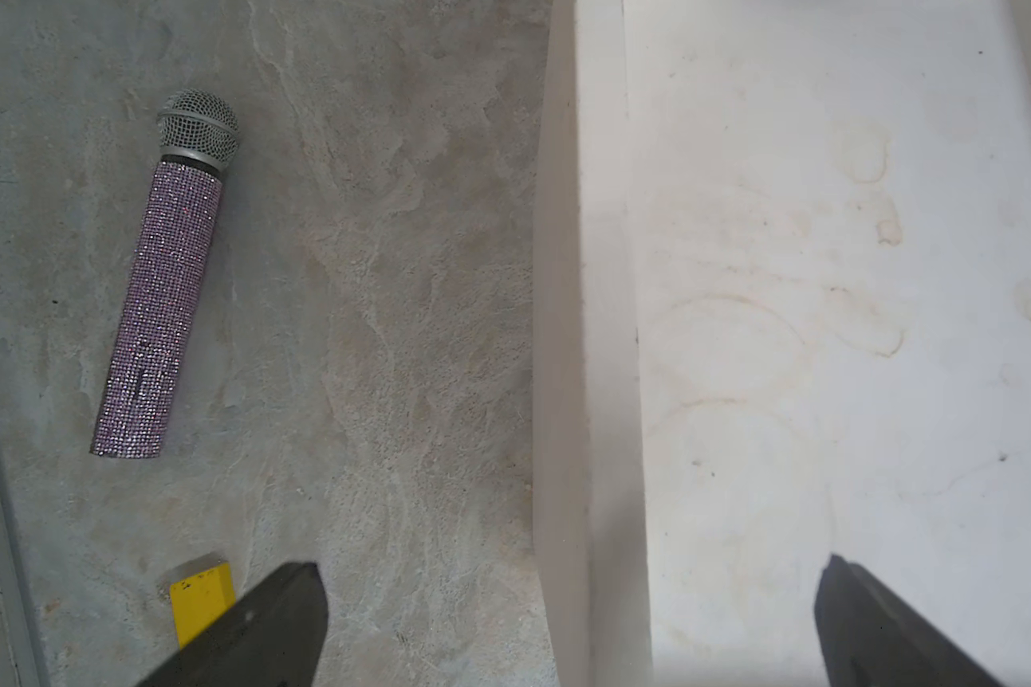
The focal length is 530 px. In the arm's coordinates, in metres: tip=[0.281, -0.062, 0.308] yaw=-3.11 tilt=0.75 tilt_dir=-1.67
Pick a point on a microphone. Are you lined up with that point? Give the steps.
Microphone: at (198, 123)
Going straight down, the gripper lands at: (525, 475)
Error right in the picture ≈ -0.227 m
Error up in the picture ≈ 0.217 m
Picture right, in the arm's axes = (cos(yaw), sin(yaw)) = (cos(-3.11), sin(-3.11)) = (-1.000, -0.032)
Picture up, in the arm's axes = (-sin(yaw), cos(yaw)) = (0.032, -1.000)
Move = error right × picture right + error up × picture up = -0.227 × (-1.000, -0.032) + 0.217 × (0.032, -1.000) = (0.234, -0.210) m
Goal = tip + move = (0.281, -0.062) + (0.234, -0.210) = (0.515, -0.272) m
Length of the move = √(0.234² + (-0.210)²) = 0.314 m
Lined up (within 0.02 m)? 0.314 ≥ 0.02, so no
